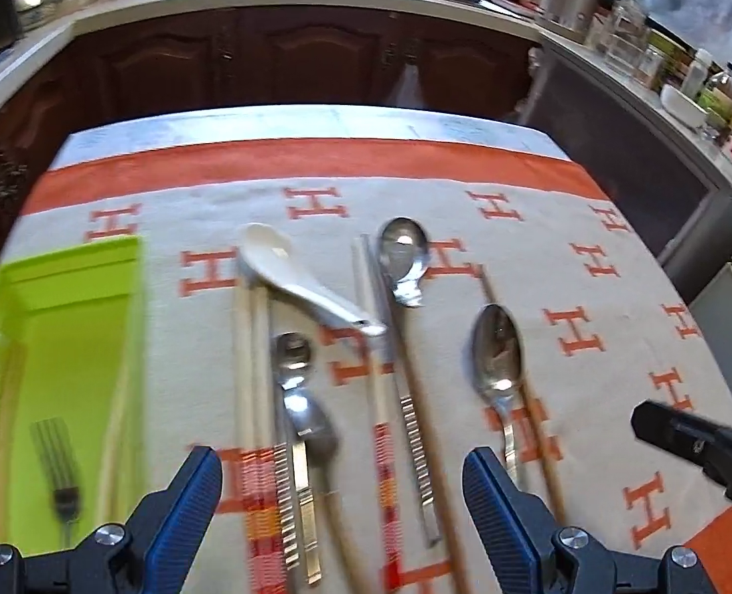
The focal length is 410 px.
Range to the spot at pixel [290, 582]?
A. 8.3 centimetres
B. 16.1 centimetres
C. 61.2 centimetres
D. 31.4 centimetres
B
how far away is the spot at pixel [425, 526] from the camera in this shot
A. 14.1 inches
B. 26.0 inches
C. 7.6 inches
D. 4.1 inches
C
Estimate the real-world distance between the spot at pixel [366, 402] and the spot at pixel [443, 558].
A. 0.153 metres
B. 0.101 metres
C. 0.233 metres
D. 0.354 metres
B
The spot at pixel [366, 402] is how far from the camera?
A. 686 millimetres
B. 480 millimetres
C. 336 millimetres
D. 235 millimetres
D
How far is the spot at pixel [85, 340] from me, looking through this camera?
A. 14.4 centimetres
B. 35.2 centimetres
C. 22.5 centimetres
C
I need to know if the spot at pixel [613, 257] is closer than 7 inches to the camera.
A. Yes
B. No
B
